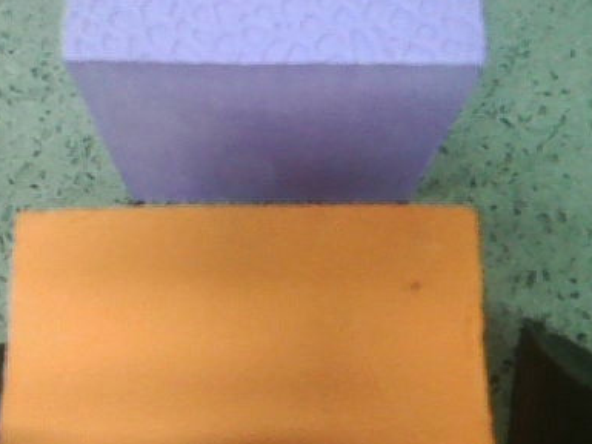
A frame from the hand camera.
Between the purple foam cube seen at (272, 29) and the spot at pixel (77, 182), the one that comes first in depth is the purple foam cube seen at (272, 29).
Between the spot at pixel (126, 384) and the spot at pixel (219, 186), the one that comes first in depth is the spot at pixel (126, 384).
Between the spot at pixel (403, 358) and the spot at pixel (309, 148), the one that comes first in depth is the spot at pixel (403, 358).
The depth at the spot at pixel (156, 329) is 0.092 metres.
The image puts the spot at pixel (142, 308) at a depth of 0.092 metres.
The Euclidean distance from the spot at pixel (219, 186) to the purple foam cube seen at (272, 29) measures 0.051 metres.
Measured point to point, the spot at pixel (309, 148) and the spot at pixel (142, 308) are 0.051 metres apart.
